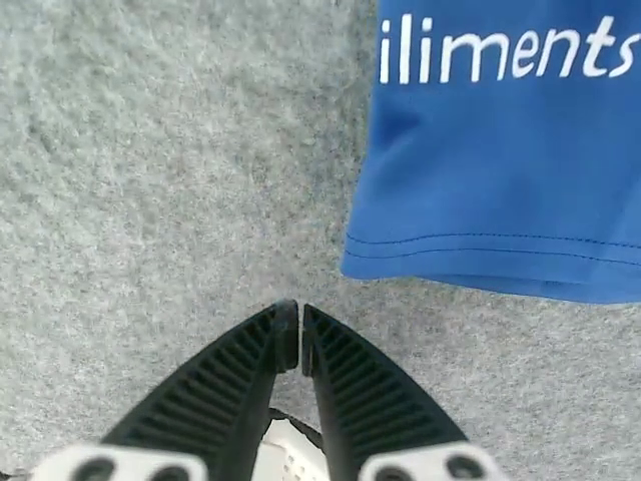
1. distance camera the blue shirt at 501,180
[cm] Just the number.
16.0
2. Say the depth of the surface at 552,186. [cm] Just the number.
16.2
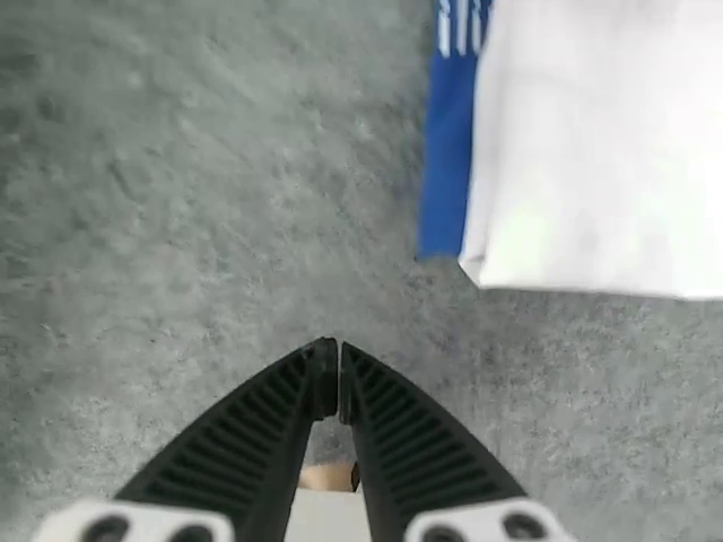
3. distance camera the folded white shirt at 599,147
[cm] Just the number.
16.7
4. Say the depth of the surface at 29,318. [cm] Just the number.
24.3
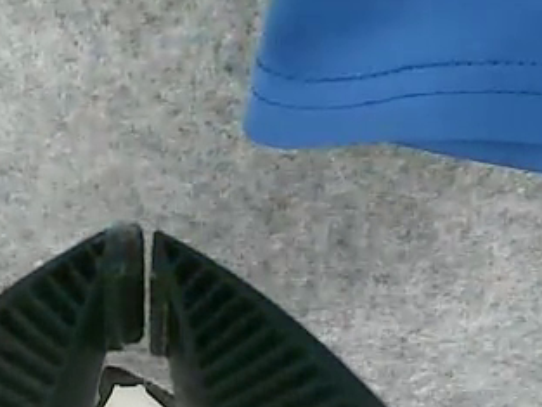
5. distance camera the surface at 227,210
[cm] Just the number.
22.0
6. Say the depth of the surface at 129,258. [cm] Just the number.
12.6
